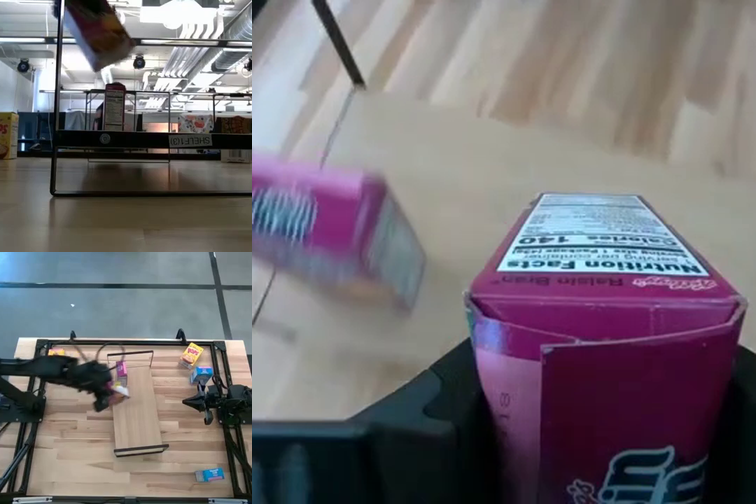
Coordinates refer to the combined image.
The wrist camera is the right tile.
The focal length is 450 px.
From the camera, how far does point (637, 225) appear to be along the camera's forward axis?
97 millimetres

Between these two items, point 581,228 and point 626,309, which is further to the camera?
point 581,228

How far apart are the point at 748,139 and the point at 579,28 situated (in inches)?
8.00

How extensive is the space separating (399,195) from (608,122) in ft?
0.67

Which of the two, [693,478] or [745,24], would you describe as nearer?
[693,478]

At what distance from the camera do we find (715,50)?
44.7 cm

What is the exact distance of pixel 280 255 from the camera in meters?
0.24

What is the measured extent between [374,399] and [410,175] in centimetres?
17.3

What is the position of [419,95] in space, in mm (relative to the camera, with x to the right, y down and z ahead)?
(-77, -145, 433)

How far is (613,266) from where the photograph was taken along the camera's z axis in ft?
0.24

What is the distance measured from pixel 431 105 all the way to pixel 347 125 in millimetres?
68

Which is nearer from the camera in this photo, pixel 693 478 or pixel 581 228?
pixel 693 478

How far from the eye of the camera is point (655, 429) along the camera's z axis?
0.206 ft

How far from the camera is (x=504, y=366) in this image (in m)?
0.06

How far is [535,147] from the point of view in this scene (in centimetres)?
36.8

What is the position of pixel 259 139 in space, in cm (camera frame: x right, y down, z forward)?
(-21.2, -9.9, 42.2)

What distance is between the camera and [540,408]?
6.4 cm
